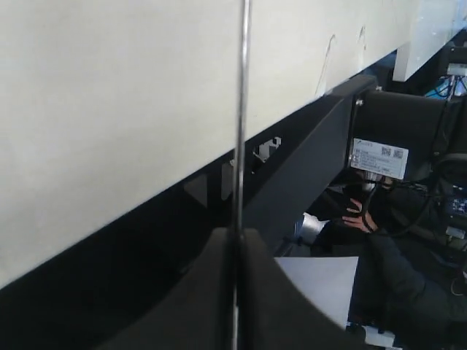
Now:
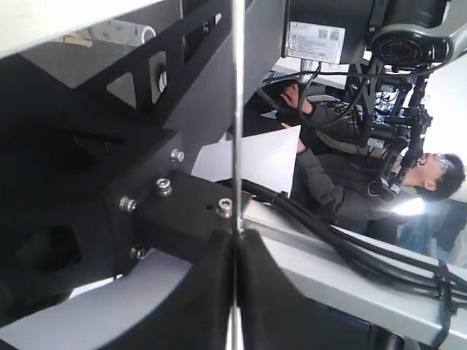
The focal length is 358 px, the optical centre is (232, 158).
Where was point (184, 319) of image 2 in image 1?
on the gripper
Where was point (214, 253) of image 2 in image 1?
on the gripper
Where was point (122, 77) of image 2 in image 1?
[197, 179]
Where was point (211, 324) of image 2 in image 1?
on the gripper
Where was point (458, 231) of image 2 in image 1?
out of view
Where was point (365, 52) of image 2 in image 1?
[430, 170]
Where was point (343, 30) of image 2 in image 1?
[406, 150]
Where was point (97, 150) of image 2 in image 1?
[171, 251]
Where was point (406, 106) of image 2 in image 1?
out of view
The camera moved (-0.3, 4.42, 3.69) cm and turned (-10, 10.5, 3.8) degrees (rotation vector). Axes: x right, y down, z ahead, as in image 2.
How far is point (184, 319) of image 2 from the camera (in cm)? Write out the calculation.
In image 1: it moves with the camera, so can't triangulate
Estimated depth ~ 6.7 cm
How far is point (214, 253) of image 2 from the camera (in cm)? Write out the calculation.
In image 1: it moves with the camera, so can't triangulate
Estimated depth ~ 9.6 cm
